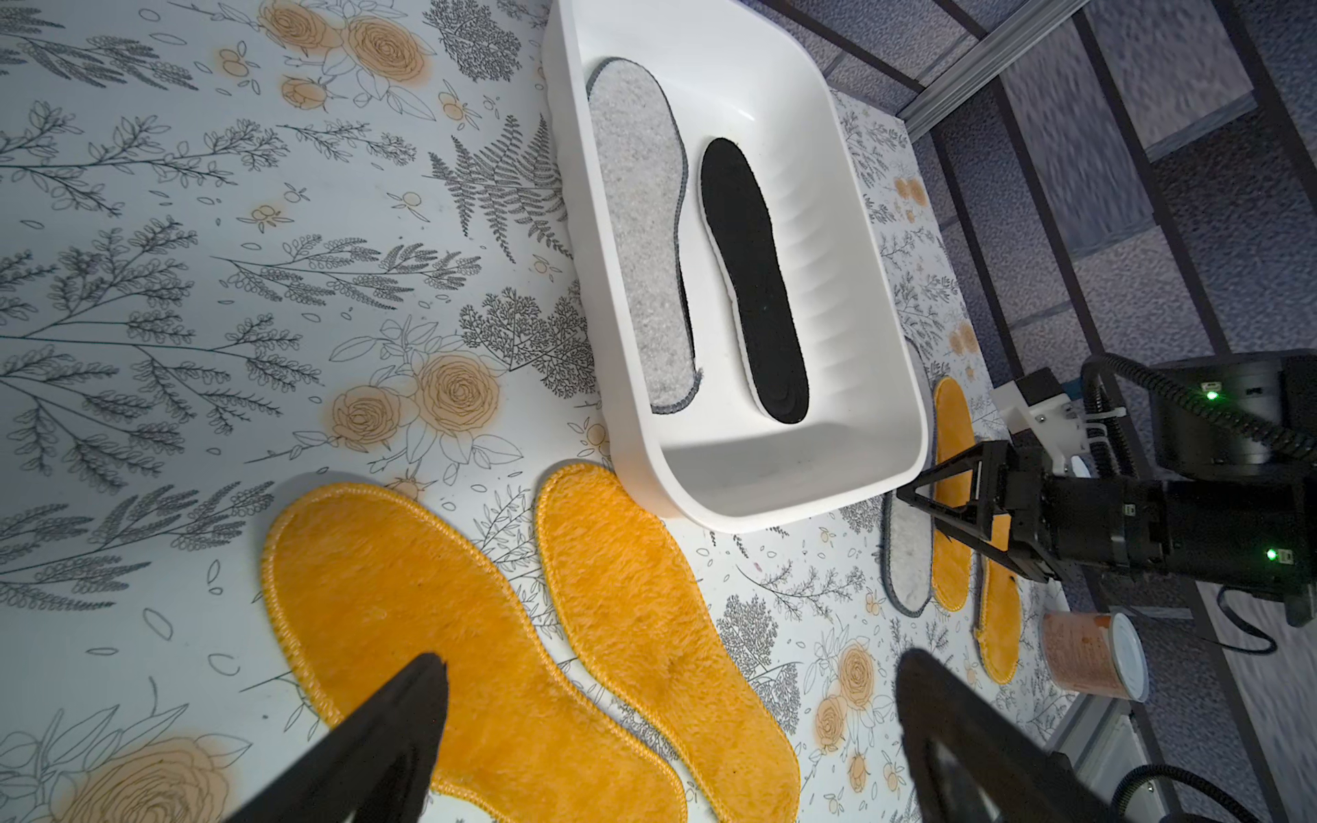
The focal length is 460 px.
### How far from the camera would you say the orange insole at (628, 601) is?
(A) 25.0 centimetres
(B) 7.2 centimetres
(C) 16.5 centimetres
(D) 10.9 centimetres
A

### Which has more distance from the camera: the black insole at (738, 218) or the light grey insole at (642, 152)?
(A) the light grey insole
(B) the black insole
B

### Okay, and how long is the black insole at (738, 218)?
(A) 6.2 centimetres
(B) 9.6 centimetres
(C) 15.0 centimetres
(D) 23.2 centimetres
D

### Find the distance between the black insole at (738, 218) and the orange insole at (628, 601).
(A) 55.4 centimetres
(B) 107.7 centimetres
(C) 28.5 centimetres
C

